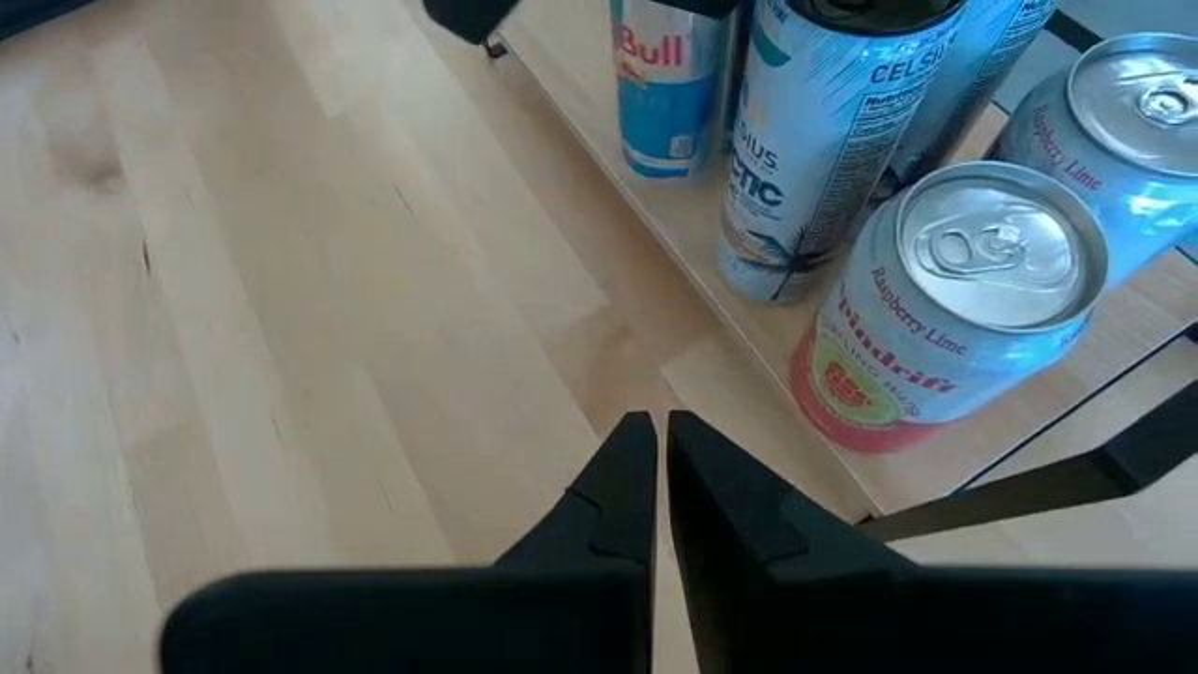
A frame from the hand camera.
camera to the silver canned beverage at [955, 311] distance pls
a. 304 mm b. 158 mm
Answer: b
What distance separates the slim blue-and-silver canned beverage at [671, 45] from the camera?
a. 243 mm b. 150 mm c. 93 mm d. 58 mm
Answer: a
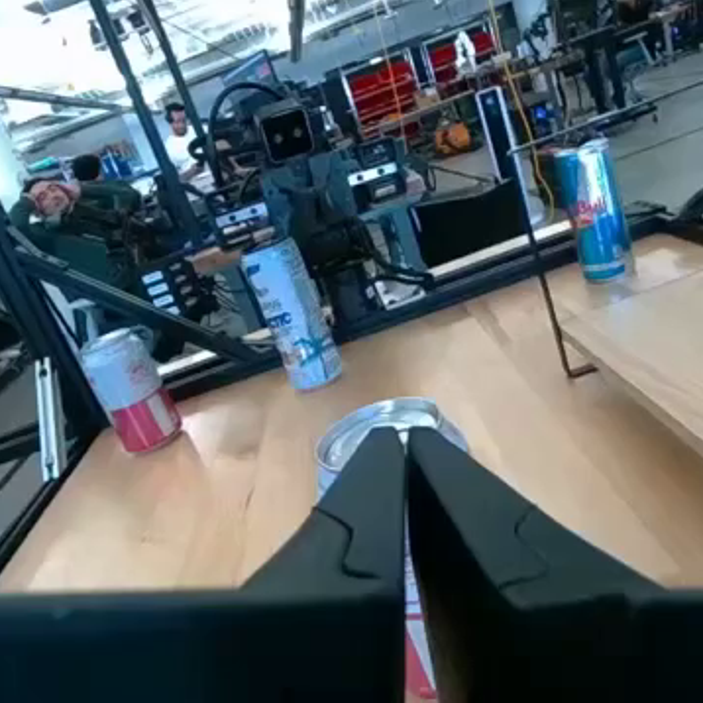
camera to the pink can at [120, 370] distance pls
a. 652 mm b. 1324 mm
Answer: a
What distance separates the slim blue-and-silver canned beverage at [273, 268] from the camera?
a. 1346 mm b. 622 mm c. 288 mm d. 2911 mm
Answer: b
